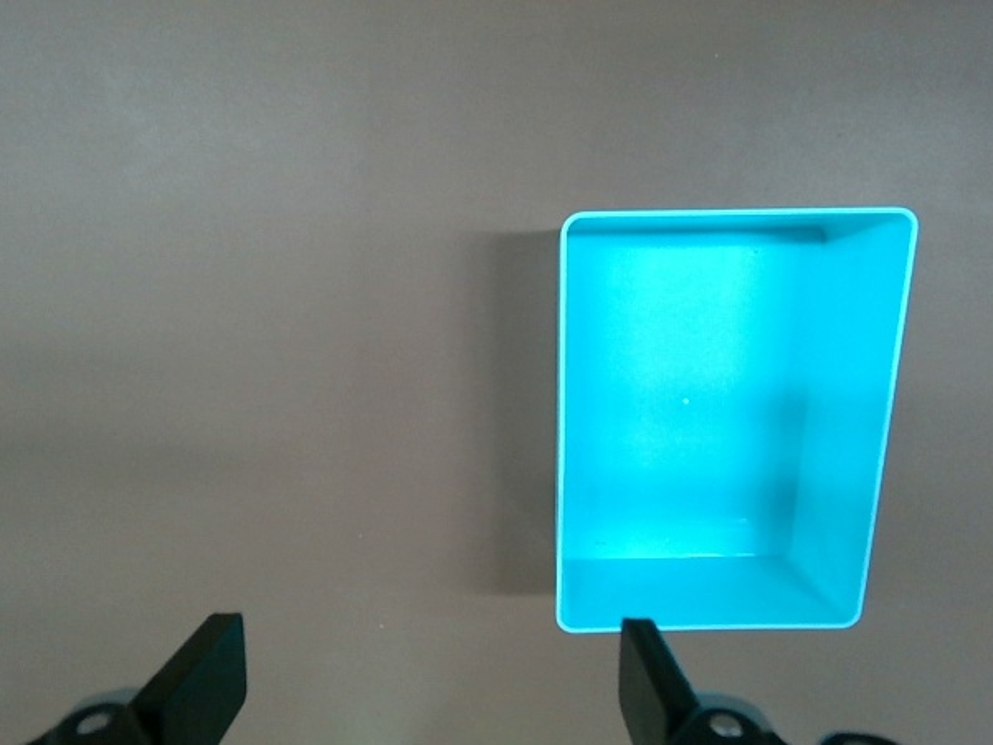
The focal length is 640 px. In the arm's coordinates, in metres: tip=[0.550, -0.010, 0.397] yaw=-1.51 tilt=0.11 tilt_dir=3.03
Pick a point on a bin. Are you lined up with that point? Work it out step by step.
Bin: at (709, 610)
Spot straight below the gripper: (472, 366)
Offset right in the image ≈ 0.192 m
Offset up in the image ≈ -0.190 m
Image right, in the arm's axes = (cos(yaw), sin(yaw)) = (cos(-1.51), sin(-1.51)) = (0.061, -0.998)
Image up, in the arm's axes = (-sin(yaw), cos(yaw)) = (0.998, 0.061)
Move = offset right * image right + offset up * image up = 0.192 * (0.061, -0.998) + (-0.190) * (0.998, 0.061) = (-0.178, -0.203) m
New position = tip + move = (0.550, -0.010) + (-0.178, -0.203) = (0.372, -0.213) m
Distance to move = sqrt((-0.178)^2 + (-0.203)^2) = 0.270 m
Lined up (within 0.02 m)? 0.270 >= 0.02, so no
